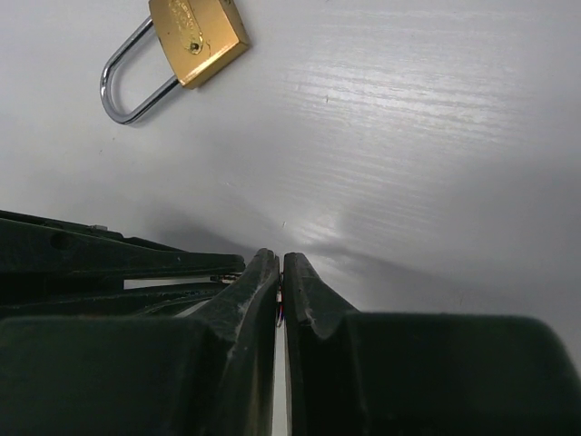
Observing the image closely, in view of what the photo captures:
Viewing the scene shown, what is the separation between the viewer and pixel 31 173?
0.308 m

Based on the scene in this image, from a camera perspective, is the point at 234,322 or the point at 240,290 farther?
the point at 240,290

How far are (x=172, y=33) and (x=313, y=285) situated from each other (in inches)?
6.68

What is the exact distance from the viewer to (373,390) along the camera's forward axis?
29 mm

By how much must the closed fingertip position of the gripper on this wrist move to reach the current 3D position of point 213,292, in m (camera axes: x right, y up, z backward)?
(-0.033, -0.018, -0.022)

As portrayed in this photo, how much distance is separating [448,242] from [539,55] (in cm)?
8.1

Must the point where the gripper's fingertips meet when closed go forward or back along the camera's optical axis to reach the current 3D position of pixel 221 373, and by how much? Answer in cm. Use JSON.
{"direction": "back", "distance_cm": 10.4}

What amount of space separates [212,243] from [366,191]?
10.3 cm

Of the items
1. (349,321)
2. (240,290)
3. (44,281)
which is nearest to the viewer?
(349,321)

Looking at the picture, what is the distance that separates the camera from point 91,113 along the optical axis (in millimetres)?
260

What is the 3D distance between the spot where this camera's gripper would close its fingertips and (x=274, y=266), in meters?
0.026

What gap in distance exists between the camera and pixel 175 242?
23.8cm

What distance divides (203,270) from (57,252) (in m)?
0.061

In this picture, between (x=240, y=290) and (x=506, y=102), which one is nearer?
(x=240, y=290)

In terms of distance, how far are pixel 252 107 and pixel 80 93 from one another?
15.4 centimetres

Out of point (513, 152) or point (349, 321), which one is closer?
point (349, 321)

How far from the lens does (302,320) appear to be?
0.076 meters

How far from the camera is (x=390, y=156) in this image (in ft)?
0.544

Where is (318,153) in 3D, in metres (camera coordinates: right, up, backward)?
(0.015, 0.032, -0.182)

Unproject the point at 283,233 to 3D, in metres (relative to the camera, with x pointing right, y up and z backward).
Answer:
(-0.003, -0.010, -0.198)

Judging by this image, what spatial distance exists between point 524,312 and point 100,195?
27.5 cm

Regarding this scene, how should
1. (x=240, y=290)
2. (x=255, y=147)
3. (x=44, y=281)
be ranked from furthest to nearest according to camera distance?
(x=255, y=147)
(x=44, y=281)
(x=240, y=290)

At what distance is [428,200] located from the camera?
0.528 ft

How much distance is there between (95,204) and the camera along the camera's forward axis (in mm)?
272

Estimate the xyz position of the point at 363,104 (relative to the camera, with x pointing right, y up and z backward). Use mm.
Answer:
(36, 53, -168)

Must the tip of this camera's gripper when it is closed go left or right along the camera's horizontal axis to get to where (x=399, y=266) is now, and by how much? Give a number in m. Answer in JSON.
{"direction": "right", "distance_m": 0.056}

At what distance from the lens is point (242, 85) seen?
0.198 m
